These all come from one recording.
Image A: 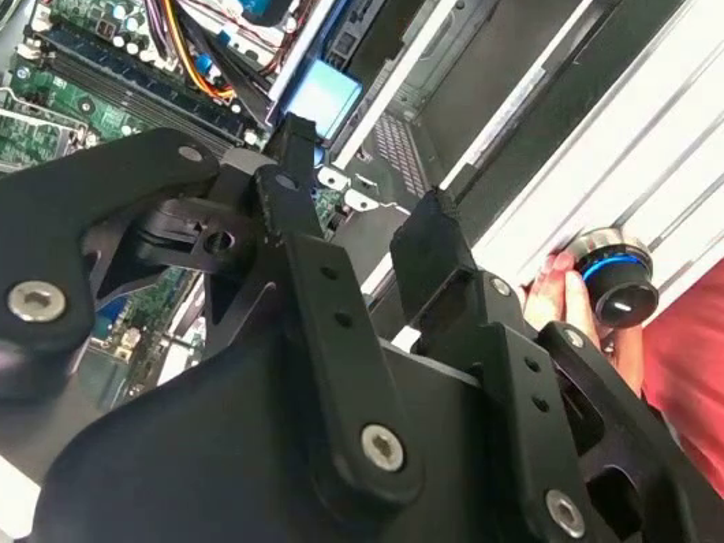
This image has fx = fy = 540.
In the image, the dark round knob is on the right.
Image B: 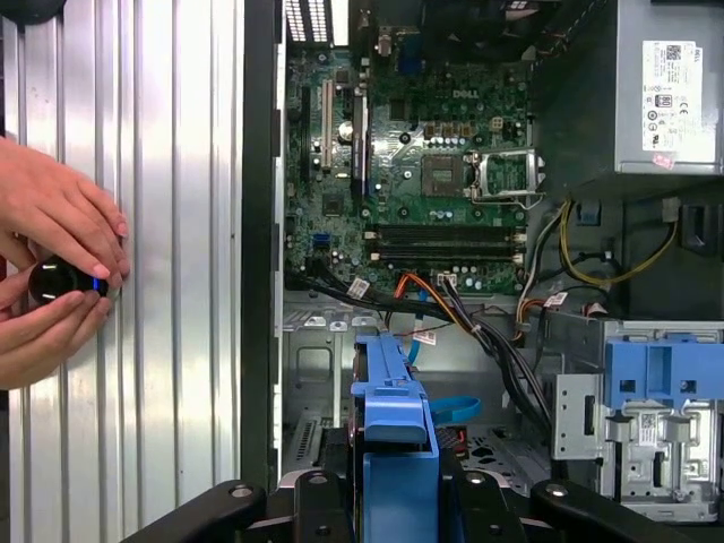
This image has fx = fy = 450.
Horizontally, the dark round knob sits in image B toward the left.
